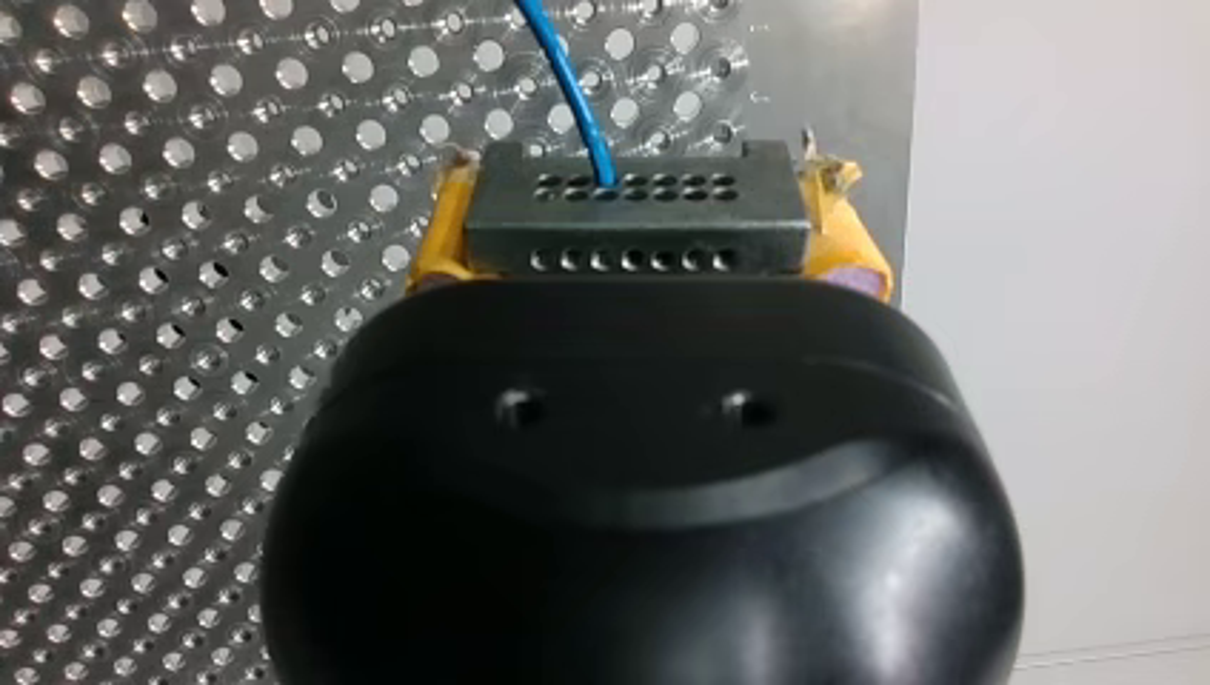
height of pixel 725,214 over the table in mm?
168
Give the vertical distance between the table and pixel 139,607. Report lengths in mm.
0
